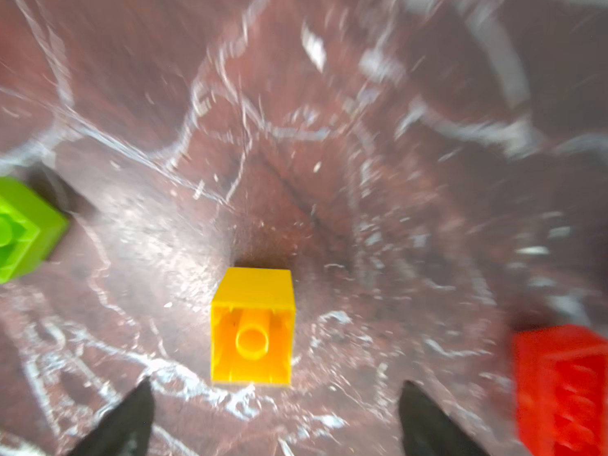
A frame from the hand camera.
remaining end effector advance to the yellow brick near (250, 327)? Answer in centimetres. Answer in a sentence.
The yellow brick near (250, 327) lies ahead of the gripper tips, along the gripper axis, by 1.8 cm.
From the wrist camera's point of view, how high or low is the yellow brick near (250, 327) relative to the gripper's aim? Answer in centimetres. Answer in a sentence.
The gripper's vertical error to the yellow brick near (250, 327), expressed in its own frame, is 1.1 cm up.
Quick one: lateral offset from the jaws to the yellow brick near (250, 327)? Answer in centimetres. Answer in a sentence.
Relative to the jaws, the side-to-side position of the yellow brick near (250, 327) is 1.0 cm to the left.
